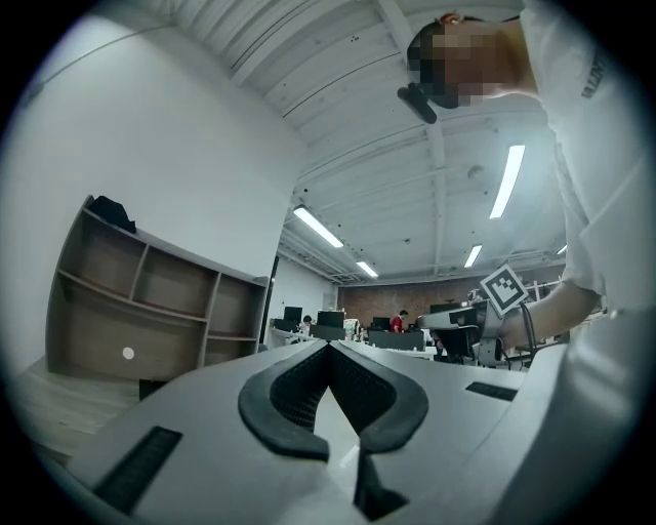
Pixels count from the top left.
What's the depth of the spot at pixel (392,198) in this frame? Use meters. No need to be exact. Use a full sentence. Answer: The spot at pixel (392,198) sits 2.17 m from the camera.
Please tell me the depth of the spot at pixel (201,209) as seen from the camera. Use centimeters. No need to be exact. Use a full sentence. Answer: In camera coordinates, the spot at pixel (201,209) has a depth of 63 cm.
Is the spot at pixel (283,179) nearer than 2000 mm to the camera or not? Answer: yes
